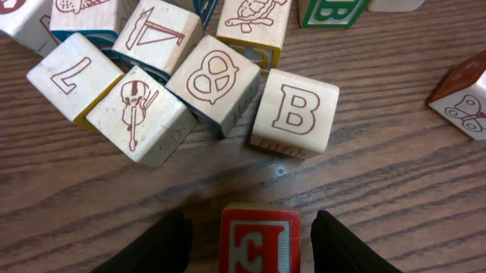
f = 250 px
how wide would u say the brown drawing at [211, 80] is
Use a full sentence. To grasp the brown drawing at [211, 80], the gripper must open about 0.016m.
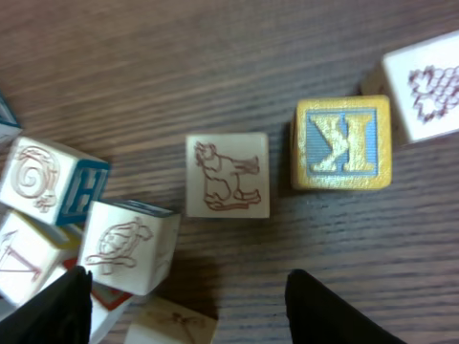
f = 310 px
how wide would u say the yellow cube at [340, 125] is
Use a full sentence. To grasp the yellow cube at [340, 125], the gripper must open about 0.031m.
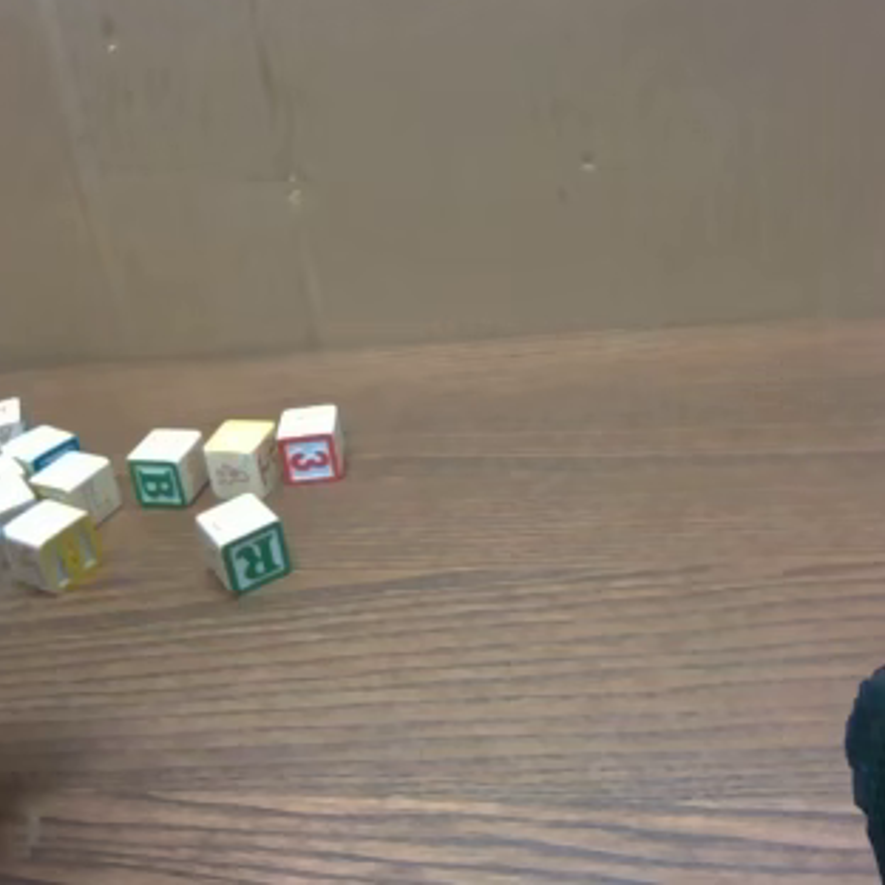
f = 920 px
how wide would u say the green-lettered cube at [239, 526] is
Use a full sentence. To grasp the green-lettered cube at [239, 526], the gripper must open about 0.034m.
